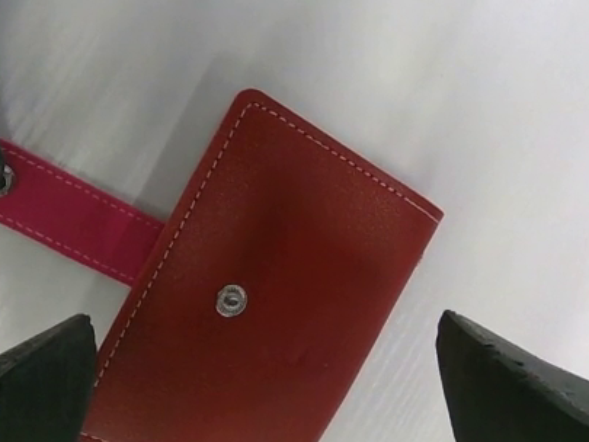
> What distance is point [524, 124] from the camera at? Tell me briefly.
The depth of point [524, 124] is 8.0 inches.
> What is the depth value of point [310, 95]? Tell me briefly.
The distance between the lens and point [310, 95] is 7.0 inches.
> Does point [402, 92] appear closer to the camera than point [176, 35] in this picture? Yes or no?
no
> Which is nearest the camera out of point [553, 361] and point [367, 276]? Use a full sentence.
In this photo, of point [553, 361] and point [367, 276], the one closer to the camera is point [367, 276].
